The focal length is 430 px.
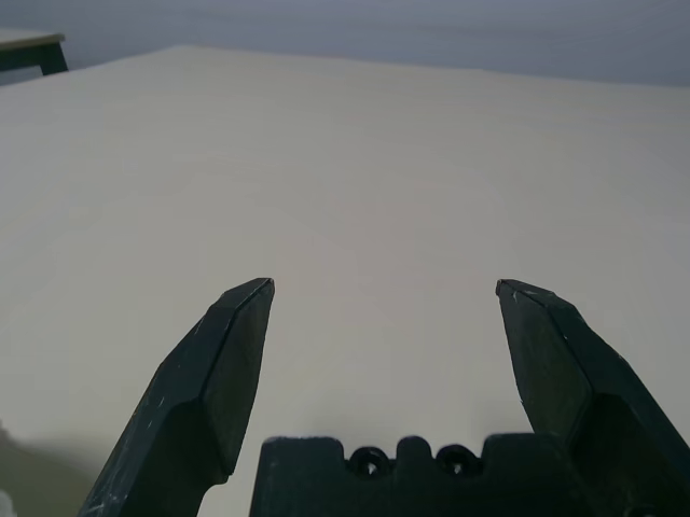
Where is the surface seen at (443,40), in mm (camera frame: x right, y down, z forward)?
(190, -397, 753)

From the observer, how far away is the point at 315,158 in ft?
1.484

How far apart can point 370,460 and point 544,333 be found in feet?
0.169

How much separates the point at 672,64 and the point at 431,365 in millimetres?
754

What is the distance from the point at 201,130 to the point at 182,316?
344mm

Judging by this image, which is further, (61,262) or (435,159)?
(435,159)

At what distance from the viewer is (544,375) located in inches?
3.65

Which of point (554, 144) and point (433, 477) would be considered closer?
point (433, 477)

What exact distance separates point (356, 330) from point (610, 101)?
0.690 m

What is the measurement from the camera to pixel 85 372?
0.205 m

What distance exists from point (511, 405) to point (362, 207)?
0.682 feet

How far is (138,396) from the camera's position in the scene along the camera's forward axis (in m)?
0.197

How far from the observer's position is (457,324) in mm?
248

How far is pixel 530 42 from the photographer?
2.322ft

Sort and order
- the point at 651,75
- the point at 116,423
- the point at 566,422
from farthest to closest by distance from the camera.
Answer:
the point at 651,75, the point at 116,423, the point at 566,422

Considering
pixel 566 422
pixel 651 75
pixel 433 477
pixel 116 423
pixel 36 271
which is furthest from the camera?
pixel 651 75

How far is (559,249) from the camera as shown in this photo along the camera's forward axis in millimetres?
321

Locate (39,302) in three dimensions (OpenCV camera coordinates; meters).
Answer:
(-0.179, 0.025, 0.249)

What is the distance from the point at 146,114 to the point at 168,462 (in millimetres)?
600

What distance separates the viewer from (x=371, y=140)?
507mm

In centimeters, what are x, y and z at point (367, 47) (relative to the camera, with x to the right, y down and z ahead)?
(5.6, -41.2, 81.1)

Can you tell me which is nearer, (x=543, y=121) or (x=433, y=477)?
(x=433, y=477)

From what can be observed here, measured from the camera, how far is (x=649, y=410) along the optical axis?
0.233 feet
